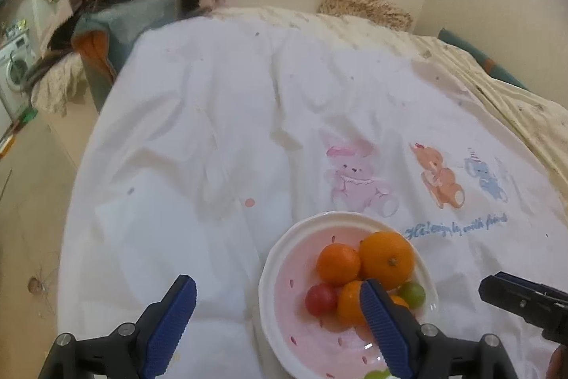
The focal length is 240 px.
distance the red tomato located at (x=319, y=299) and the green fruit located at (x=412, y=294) 10.4 centimetres
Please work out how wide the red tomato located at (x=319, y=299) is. 3.0 centimetres
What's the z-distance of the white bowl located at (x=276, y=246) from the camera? 23.2 centimetres
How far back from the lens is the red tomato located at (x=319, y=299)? 21.2 centimetres
